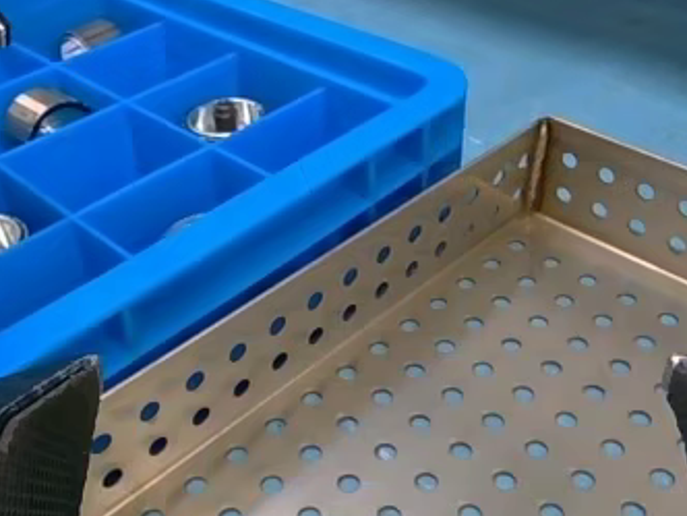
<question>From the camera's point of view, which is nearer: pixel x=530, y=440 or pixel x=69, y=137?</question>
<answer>pixel x=530, y=440</answer>
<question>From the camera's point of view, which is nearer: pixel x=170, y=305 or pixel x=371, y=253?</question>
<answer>pixel x=170, y=305</answer>
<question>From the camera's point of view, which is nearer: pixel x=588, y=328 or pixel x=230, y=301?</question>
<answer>pixel x=230, y=301</answer>
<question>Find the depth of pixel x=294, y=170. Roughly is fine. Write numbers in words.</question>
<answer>nine inches</answer>
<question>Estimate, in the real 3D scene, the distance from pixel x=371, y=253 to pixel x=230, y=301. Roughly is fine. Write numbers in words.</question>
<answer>two inches</answer>
